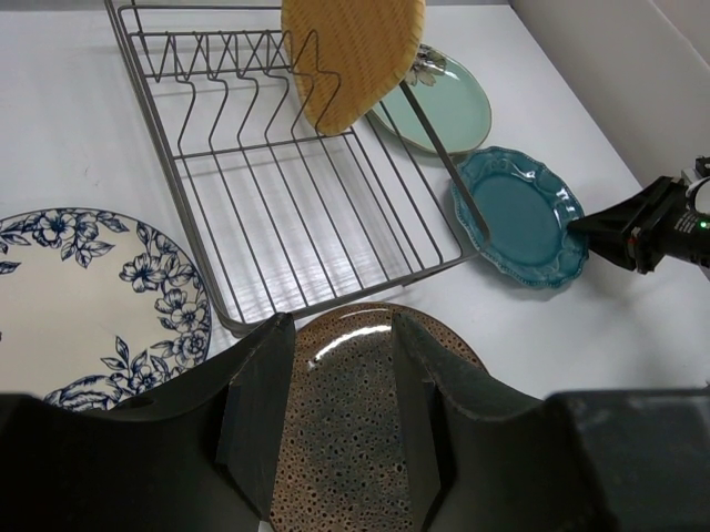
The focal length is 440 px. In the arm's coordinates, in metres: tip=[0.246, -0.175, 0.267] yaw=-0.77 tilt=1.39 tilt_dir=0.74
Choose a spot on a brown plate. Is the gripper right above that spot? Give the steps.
Brown plate: at (341, 477)
Where the gripper would land: (260, 426)
Error right in the image ≈ 0.070 m
Error up in the image ≈ -0.038 m
Image right, in the arm's axes = (cos(yaw), sin(yaw)) = (cos(-0.77), sin(-0.77)) = (0.718, -0.696)
Image up, in the arm's axes = (-sin(yaw), cos(yaw)) = (0.696, 0.718)
Move = error right * image right + error up * image up = 0.070 * (0.718, -0.696) + (-0.038) * (0.696, 0.718) = (0.024, -0.076) m
Target = tip + move = (0.246, -0.175) + (0.024, -0.076) = (0.270, -0.251) m
Length of the move = sqrt(0.024^2 + (-0.076)^2) = 0.080 m
Lined up (within 0.02 m)? 0.080 >= 0.02, so no
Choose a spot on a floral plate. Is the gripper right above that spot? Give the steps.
Floral plate: at (107, 318)
Where the gripper would land: (260, 426)
Error right in the image ≈ -0.135 m
Error up in the image ≈ 0.078 m
Image right, in the arm's axes = (cos(yaw), sin(yaw)) = (cos(-0.77), sin(-0.77)) = (0.718, -0.696)
Image up, in the arm's axes = (-sin(yaw), cos(yaw)) = (0.696, 0.718)
Move = error right * image right + error up * image up = -0.135 * (0.718, -0.696) + 0.078 * (0.696, 0.718) = (-0.043, 0.150) m
Target = tip + move = (0.246, -0.175) + (-0.043, 0.150) = (0.203, -0.025) m
Length of the move = sqrt((-0.043)^2 + 0.150^2) = 0.156 m
Lined up (within 0.02 m)? 0.156 >= 0.02, so no
